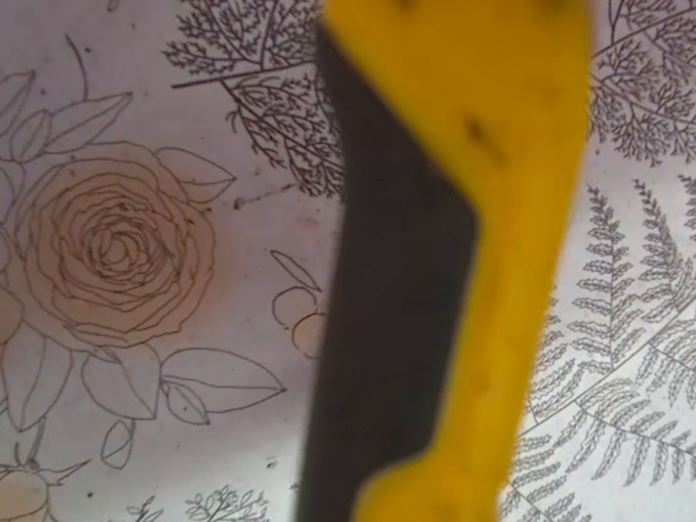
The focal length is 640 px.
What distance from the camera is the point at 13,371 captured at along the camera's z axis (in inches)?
5.72

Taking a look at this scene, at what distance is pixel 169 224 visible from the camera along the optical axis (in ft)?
0.46

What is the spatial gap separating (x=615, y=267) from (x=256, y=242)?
0.261 ft

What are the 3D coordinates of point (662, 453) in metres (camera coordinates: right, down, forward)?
(0.079, 0.046, 0.147)

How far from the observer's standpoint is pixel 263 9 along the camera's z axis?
5.25 inches

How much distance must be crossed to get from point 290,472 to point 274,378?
0.066 ft

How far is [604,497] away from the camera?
149 millimetres

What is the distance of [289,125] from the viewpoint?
136 mm

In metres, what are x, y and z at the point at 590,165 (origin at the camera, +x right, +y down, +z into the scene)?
(0.055, -0.020, 0.137)

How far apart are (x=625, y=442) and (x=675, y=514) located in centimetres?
2.5

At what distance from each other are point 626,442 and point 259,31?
0.12m

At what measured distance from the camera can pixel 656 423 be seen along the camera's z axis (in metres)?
0.15

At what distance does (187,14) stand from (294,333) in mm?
62

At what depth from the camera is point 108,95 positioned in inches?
5.39

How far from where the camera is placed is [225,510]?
14.9 cm

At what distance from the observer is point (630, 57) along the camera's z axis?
0.13m

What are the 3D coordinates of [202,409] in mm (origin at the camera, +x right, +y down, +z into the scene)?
(-27, 29, 146)
